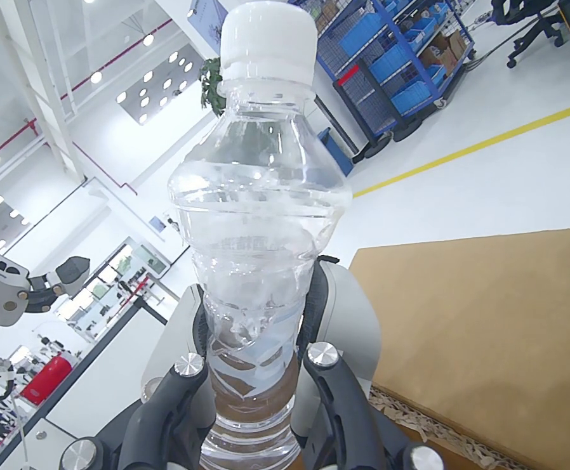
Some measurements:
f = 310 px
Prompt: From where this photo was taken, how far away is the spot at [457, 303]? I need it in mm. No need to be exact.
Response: 205

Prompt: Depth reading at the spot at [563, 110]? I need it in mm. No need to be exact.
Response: 1794

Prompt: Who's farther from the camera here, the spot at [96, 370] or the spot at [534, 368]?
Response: spot at [96, 370]

